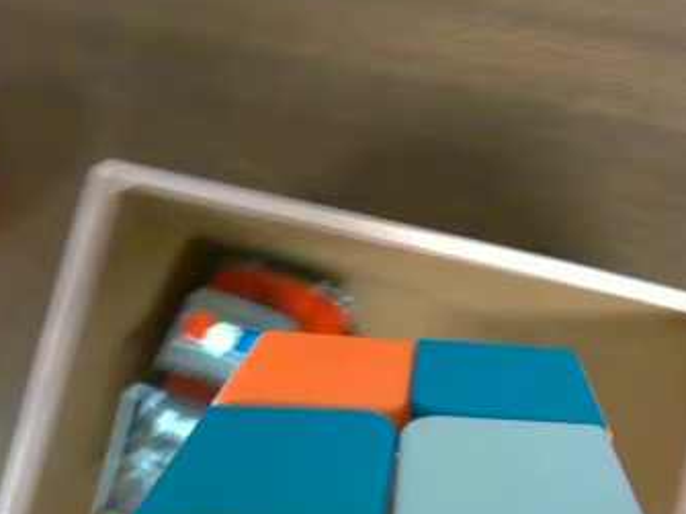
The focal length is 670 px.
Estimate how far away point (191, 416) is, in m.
0.210
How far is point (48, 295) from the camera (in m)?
0.311
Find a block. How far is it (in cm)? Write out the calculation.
Location: (304, 369)
Endpoints: (242, 364), (411, 384)
Size in the image = sqrt((411 - 242)^2 + (384 - 364)^2) = 170 px
Physical size: about 2.5 cm
Distance from the camera = focal length * physical size / size in the image = 670 * 2.5 / 170 = 9.9 cm
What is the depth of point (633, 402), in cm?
27.2
